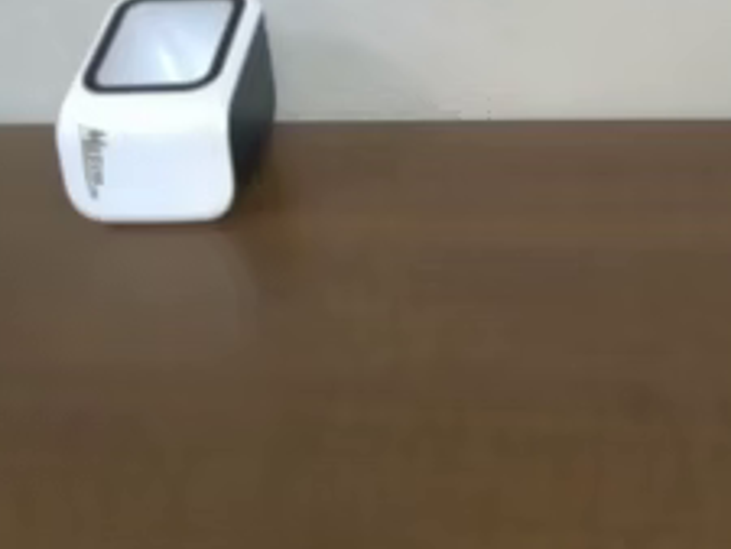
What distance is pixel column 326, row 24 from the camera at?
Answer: around 63.3 cm
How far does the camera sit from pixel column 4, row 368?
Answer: around 46.7 cm
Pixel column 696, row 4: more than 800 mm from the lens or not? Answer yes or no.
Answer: no
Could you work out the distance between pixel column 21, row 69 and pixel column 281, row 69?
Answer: around 17.4 cm
